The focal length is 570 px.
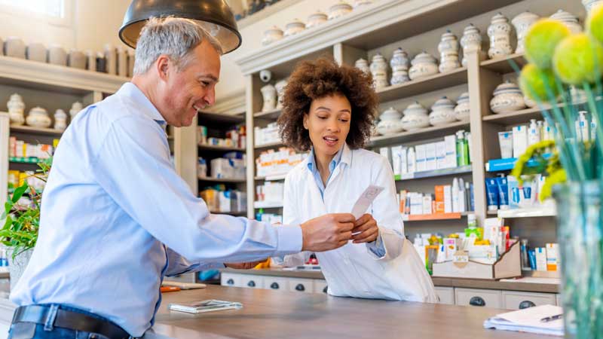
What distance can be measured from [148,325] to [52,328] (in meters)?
0.25

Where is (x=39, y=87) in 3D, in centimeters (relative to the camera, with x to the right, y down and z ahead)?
(-274, -86, 593)

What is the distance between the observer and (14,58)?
548 centimetres

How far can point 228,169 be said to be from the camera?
6.12 metres

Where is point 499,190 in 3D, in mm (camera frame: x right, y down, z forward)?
(1289, 135, 3686)

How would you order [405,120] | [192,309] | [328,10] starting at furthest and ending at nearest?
[328,10]
[405,120]
[192,309]

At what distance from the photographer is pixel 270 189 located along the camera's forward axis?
209 inches

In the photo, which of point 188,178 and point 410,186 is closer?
point 410,186

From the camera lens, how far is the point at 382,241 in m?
2.00

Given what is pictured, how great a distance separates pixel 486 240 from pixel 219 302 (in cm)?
203

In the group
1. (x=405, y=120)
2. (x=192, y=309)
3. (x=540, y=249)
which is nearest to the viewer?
(x=192, y=309)

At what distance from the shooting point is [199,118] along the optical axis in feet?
20.0

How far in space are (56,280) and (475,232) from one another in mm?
2768

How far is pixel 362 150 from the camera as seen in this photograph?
93.4 inches

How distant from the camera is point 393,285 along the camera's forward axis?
6.84 ft

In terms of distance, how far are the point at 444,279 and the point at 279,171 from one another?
2191mm

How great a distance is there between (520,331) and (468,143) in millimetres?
2770

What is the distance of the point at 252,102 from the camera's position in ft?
18.1

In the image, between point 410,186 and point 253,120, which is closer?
point 410,186

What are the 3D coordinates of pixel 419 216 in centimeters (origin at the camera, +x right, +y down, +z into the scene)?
(86, 34, 411)

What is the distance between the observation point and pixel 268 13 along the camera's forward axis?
6105 millimetres

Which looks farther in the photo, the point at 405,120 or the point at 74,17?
the point at 74,17

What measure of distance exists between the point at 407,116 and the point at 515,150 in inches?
35.4
